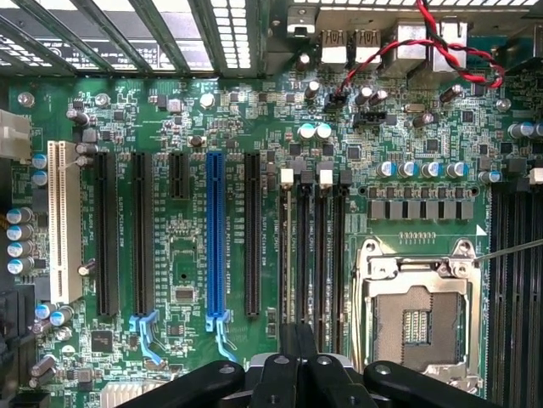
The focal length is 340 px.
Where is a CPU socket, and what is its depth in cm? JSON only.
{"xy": [421, 308], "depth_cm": 19.3}
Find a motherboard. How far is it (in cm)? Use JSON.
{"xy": [191, 216], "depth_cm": 19.1}
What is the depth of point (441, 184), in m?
0.19
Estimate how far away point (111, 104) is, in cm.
18.7
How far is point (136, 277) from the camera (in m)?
0.18
